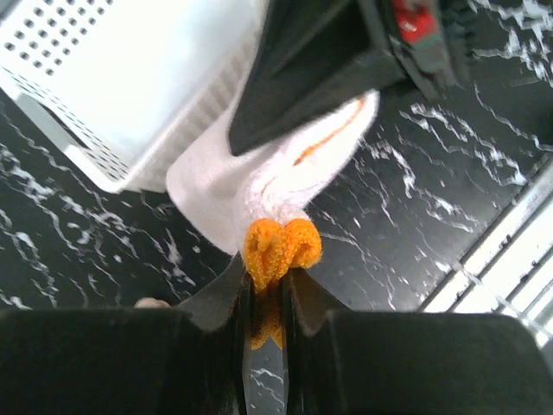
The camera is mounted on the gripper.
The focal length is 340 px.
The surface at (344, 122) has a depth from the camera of 13.0 centimeters.
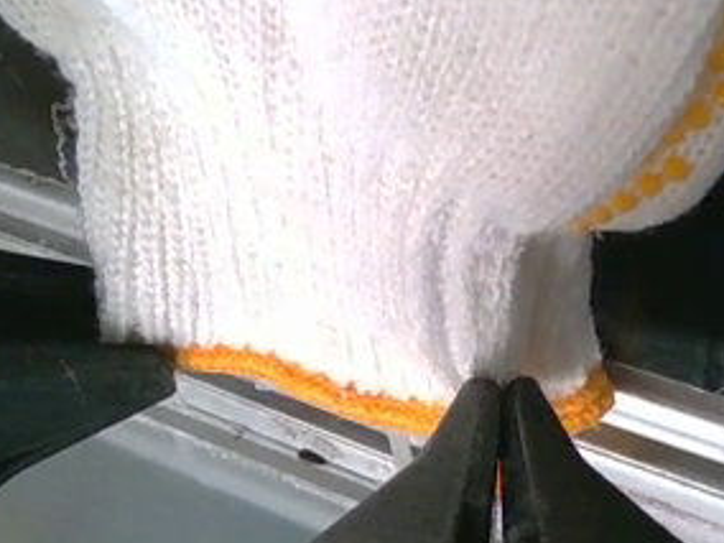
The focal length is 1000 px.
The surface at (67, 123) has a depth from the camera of 19.9 centimeters.
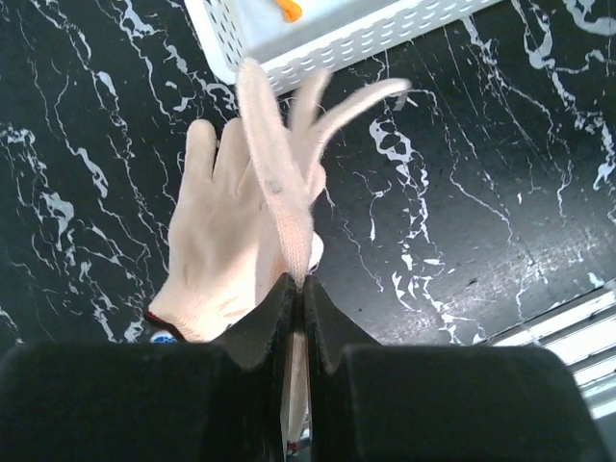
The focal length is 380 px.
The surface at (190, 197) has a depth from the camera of 33.0 centimeters.
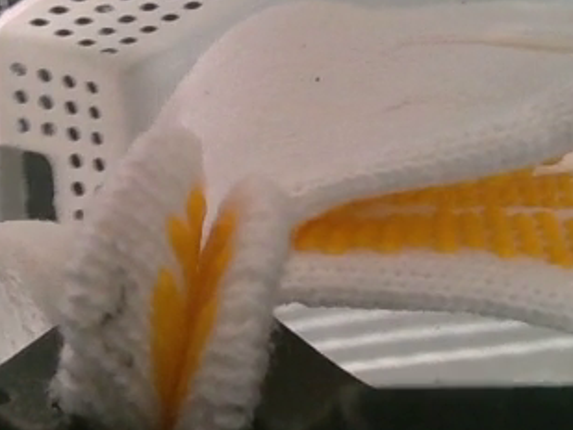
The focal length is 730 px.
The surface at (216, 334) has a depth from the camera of 8.4 centimeters.
